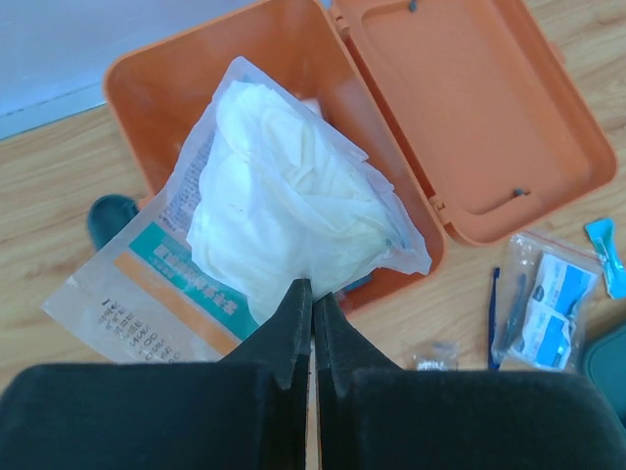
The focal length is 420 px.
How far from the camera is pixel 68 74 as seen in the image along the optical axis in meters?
0.372

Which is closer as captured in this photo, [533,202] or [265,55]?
[533,202]

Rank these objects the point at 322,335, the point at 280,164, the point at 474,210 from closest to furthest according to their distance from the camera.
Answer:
the point at 322,335 → the point at 280,164 → the point at 474,210

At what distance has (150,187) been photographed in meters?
0.259

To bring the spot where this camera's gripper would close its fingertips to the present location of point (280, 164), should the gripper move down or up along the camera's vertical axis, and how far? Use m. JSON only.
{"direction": "up", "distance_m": 0.042}

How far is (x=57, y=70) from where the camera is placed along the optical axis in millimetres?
361

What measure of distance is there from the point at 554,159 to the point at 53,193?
1.414 feet

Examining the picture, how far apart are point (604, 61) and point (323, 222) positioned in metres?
0.446

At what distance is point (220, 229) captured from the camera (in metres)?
0.142

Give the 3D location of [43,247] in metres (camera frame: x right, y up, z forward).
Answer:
(-0.242, -0.011, 0.376)

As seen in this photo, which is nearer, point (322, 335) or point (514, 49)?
point (322, 335)

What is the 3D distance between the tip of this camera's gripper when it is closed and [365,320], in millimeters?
237

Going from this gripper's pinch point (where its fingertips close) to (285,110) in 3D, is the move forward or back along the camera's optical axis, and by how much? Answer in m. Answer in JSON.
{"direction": "back", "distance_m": 0.018}

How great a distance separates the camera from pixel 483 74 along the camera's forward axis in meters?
0.336

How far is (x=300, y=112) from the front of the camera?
13.3cm

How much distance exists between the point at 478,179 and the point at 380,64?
0.109 m

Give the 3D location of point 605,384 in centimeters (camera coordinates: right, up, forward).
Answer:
(25.9, -13.2, 36.7)

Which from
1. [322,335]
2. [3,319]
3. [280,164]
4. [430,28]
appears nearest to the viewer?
[322,335]

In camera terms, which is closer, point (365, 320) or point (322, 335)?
point (322, 335)

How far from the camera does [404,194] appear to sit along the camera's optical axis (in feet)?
0.935

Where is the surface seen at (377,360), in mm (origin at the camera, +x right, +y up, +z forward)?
(12, -24, 81)

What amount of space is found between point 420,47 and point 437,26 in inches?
1.14

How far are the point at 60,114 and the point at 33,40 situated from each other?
87mm

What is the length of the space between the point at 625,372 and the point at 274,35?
41.6 cm

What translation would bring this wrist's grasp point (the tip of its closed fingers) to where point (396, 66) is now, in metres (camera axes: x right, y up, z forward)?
(0.063, 0.146, 0.167)

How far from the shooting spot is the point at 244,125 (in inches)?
5.15

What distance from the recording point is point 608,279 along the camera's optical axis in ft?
1.261
